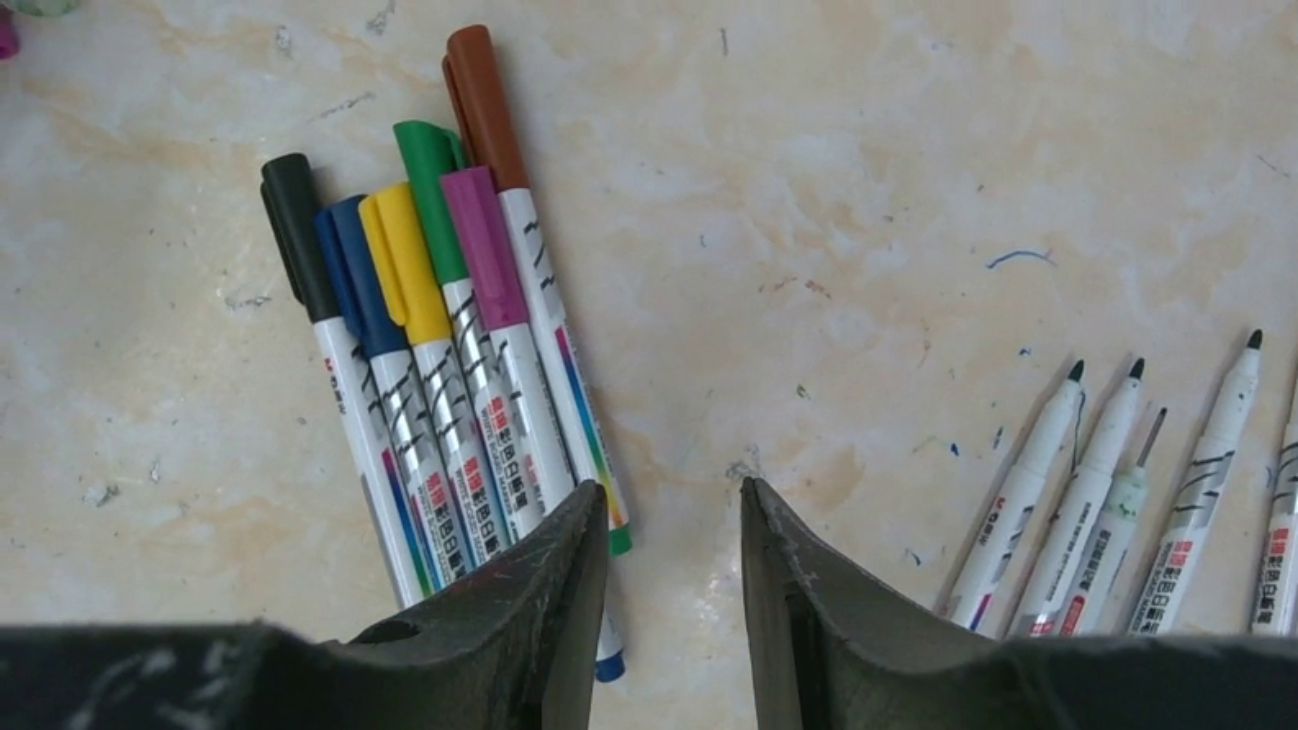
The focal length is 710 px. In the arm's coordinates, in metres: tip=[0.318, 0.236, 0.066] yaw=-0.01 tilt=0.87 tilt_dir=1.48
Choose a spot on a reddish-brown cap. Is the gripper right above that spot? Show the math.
Reddish-brown cap: at (470, 61)
Spot straight below the gripper: (660, 469)
Error right in the picture ≈ -0.050 m
Error up in the picture ≈ 0.105 m
Picture right, in the arm's axes = (cos(yaw), sin(yaw)) = (cos(-0.01), sin(-0.01)) = (1.000, -0.010)
Picture up, in the arm's axes = (-sin(yaw), cos(yaw)) = (0.010, 1.000)
Move = error right × picture right + error up × picture up = -0.050 × (1.000, -0.010) + 0.105 × (0.010, 1.000) = (-0.049, 0.105) m
Target = tip + move = (0.318, 0.236) + (-0.049, 0.105) = (0.269, 0.341) m
Length of the move = √((-0.049)² + 0.105²) = 0.116 m
Lined up (within 0.02 m)? 0.116 ≥ 0.02, so no
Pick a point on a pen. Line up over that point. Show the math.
Pen: at (1216, 446)
Spot straight below the gripper: (660, 469)
Error right in the picture ≈ 0.165 m
Error up in the picture ≈ 0.008 m
Picture right, in the arm's axes = (cos(yaw), sin(yaw)) = (cos(-0.01), sin(-0.01)) = (1.000, -0.010)
Picture up, in the arm's axes = (-sin(yaw), cos(yaw)) = (0.010, 1.000)
Move = error right × picture right + error up × picture up = 0.165 × (1.000, -0.010) + 0.008 × (0.010, 1.000) = (0.165, 0.006) m
Target = tip + move = (0.318, 0.236) + (0.165, 0.006) = (0.483, 0.242) m
Length of the move = √(0.165² + 0.006²) = 0.165 m
Lined up to begin with (within 0.02 m)? 0.165 ≥ 0.02, so no
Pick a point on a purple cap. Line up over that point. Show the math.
Purple cap: at (470, 192)
Spot straight below the gripper: (660, 469)
Error right in the picture ≈ -0.049 m
Error up in the picture ≈ 0.071 m
Picture right, in the arm's axes = (cos(yaw), sin(yaw)) = (cos(-0.01), sin(-0.01)) = (1.000, -0.010)
Picture up, in the arm's axes = (-sin(yaw), cos(yaw)) = (0.010, 1.000)
Move = error right × picture right + error up × picture up = -0.049 × (1.000, -0.010) + 0.071 × (0.010, 1.000) = (-0.048, 0.071) m
Target = tip + move = (0.318, 0.236) + (-0.048, 0.071) = (0.270, 0.307) m
Length of the move = √((-0.048)² + 0.071²) = 0.086 m
Lined up to begin with (within 0.02 m)? 0.086 ≥ 0.02, so no
